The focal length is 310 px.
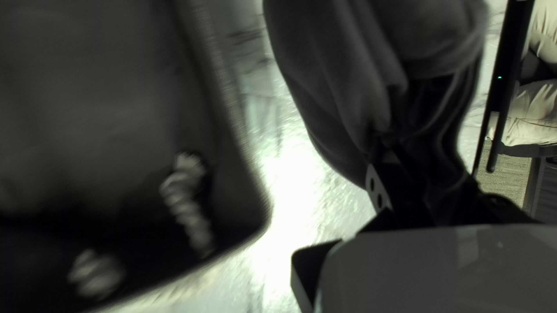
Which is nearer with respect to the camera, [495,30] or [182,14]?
[182,14]

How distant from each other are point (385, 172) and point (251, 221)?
0.138m

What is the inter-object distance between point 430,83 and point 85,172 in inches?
11.16

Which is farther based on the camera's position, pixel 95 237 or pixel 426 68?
pixel 95 237

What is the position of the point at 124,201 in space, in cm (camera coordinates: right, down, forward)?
(-14.8, 3.6, 29.8)

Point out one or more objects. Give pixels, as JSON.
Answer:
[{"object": "dark fabric basket", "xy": [243, 139]}]

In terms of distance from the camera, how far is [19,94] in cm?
25.0

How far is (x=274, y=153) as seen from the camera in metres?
0.348

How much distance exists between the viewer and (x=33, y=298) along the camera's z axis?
207 millimetres

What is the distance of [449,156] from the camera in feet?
0.429

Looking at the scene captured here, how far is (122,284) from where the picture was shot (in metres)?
0.223

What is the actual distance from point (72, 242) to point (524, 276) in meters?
0.292

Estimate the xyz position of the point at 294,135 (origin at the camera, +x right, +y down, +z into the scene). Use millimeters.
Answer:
(16, -32, 352)

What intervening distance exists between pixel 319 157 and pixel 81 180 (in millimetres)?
243

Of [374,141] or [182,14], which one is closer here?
[374,141]

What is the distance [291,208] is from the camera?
0.370m

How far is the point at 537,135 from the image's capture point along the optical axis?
1041 mm

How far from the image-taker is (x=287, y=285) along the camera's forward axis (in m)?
0.390
